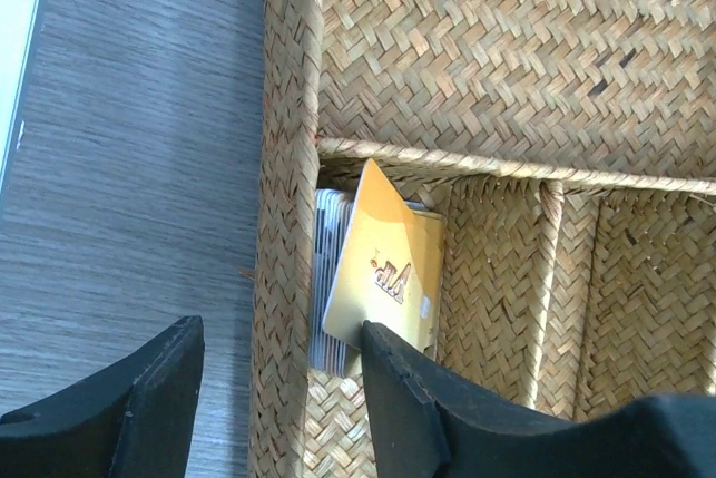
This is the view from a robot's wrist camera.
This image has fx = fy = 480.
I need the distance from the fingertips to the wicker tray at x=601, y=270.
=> ~17.7 cm
